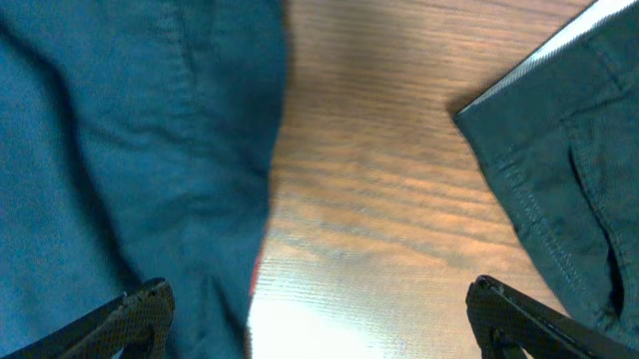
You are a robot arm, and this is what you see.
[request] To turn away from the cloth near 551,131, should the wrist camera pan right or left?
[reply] left
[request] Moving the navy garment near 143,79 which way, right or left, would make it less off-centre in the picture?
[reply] right
